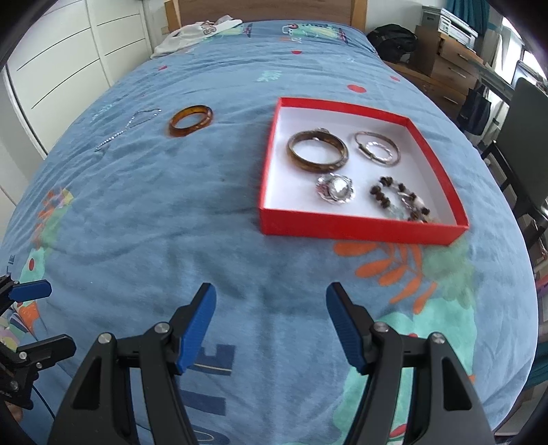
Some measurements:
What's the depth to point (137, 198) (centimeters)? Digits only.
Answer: 21.6
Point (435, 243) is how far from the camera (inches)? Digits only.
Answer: 6.4
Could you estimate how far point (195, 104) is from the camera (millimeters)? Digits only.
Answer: 318
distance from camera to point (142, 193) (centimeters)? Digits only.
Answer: 21.9
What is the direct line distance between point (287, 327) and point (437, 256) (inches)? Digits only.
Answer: 6.4
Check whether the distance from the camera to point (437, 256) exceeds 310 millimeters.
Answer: No
